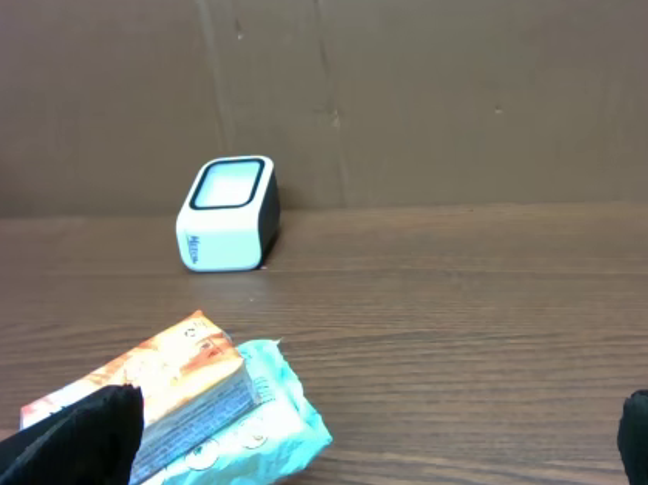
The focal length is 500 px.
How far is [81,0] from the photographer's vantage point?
0.62 metres

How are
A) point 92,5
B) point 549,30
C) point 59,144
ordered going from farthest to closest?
point 59,144, point 92,5, point 549,30

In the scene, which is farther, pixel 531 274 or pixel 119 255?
pixel 119 255

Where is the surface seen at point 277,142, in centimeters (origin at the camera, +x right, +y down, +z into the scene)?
(-5.6, -12.5, 63.8)

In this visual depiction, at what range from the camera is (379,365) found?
14.88 inches

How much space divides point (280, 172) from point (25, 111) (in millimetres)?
368

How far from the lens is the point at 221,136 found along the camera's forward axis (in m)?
0.66

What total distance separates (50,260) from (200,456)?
529 mm

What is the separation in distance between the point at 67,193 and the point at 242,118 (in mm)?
313

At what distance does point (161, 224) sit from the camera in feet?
2.28

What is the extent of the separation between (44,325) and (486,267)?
426 millimetres

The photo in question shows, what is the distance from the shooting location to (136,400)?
0.338 ft

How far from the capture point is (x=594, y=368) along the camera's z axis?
0.33m

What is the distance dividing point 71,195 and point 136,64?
0.24m

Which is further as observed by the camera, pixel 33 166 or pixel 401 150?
pixel 33 166

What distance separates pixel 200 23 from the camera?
59.5 cm

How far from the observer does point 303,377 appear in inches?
14.98

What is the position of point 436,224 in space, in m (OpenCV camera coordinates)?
(0.132, -0.021, 0.570)

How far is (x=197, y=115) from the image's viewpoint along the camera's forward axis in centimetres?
65.1

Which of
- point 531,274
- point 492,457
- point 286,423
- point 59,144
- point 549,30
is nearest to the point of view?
point 286,423

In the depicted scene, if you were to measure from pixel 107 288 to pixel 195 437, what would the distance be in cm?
40.1

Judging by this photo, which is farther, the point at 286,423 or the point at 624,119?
the point at 624,119

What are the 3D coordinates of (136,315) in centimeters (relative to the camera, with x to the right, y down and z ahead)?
(-17.4, 6.9, 49.7)
